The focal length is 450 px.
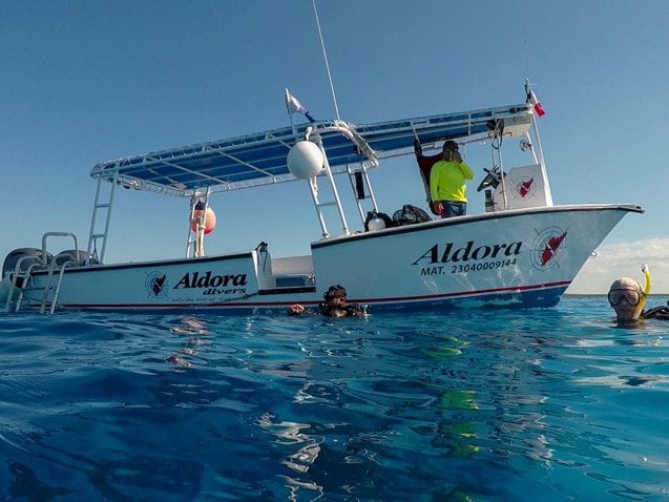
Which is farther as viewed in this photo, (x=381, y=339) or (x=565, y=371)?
(x=381, y=339)

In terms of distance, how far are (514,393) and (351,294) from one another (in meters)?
5.45

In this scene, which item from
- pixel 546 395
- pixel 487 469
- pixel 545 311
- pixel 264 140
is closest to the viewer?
pixel 487 469

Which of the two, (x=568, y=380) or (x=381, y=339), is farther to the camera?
(x=381, y=339)

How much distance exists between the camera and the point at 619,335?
4549mm

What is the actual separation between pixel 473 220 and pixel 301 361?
4613 millimetres

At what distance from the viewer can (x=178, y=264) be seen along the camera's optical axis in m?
9.29

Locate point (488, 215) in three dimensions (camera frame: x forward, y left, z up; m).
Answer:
(7.08, -2.44, 0.56)

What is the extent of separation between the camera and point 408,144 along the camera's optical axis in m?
9.54

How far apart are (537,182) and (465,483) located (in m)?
7.16

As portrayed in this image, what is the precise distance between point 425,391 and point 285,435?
40.5 inches

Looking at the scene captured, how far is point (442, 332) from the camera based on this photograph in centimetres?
506

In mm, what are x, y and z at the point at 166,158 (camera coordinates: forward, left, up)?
(9763, 3713, 2055)

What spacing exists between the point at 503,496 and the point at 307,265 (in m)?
9.84

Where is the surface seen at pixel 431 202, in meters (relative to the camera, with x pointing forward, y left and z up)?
(8.30, -1.79, 0.91)

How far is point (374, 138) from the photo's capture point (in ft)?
30.1

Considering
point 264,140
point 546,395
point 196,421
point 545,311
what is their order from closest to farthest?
point 196,421 < point 546,395 < point 545,311 < point 264,140

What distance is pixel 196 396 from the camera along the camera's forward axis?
7.90 feet

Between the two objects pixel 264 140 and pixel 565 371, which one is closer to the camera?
pixel 565 371

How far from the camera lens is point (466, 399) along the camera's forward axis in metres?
2.43

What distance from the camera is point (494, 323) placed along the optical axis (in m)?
5.76

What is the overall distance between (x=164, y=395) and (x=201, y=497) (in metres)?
1.16

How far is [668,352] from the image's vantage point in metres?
3.72
